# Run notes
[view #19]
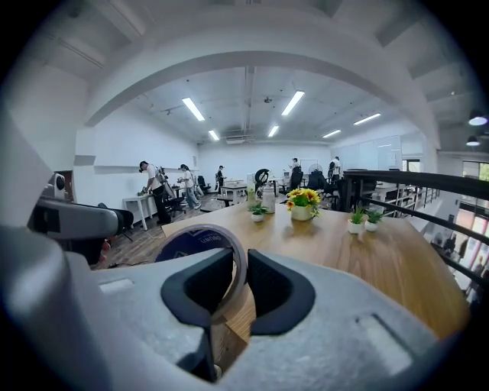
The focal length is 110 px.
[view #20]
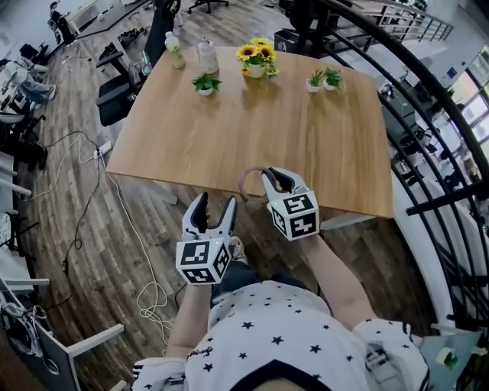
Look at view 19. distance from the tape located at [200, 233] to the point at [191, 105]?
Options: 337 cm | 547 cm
337 cm
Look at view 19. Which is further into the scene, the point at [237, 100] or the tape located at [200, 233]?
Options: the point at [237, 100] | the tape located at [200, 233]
the point at [237, 100]
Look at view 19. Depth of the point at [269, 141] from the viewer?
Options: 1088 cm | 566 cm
566 cm
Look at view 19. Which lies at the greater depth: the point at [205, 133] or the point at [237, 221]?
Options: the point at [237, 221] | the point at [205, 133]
the point at [205, 133]
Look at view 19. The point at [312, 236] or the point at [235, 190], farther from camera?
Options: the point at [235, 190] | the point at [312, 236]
the point at [235, 190]
